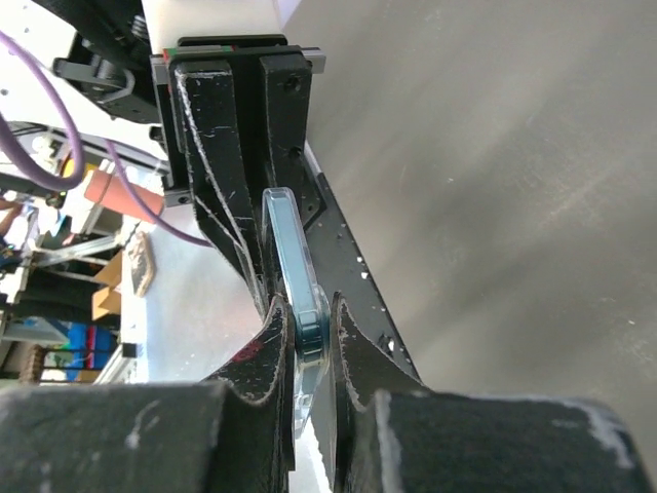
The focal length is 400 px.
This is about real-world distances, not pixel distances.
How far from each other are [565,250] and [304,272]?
181 millimetres

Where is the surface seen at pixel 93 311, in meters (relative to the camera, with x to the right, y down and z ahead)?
(-1.458, 0.384, 2.481)

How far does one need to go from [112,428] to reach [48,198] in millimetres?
1440

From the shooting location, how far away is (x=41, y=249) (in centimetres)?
257.7

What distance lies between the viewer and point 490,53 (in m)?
0.31

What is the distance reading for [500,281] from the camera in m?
0.26

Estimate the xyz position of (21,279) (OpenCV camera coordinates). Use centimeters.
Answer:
(-186.7, 18.2, 241.6)

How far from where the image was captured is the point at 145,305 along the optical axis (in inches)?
29.37

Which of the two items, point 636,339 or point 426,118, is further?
point 426,118

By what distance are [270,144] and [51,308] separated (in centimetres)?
302.7

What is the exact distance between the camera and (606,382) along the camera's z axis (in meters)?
0.21

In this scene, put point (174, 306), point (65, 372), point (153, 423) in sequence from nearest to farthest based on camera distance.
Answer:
point (153, 423) < point (174, 306) < point (65, 372)

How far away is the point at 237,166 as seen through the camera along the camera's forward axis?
0.18m

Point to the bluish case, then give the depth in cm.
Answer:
(292, 266), 13.8 cm

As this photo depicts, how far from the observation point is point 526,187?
266 mm

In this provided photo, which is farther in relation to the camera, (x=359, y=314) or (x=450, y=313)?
(x=359, y=314)

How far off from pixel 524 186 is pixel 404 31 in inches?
8.80

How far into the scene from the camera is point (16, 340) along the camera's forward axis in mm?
3010
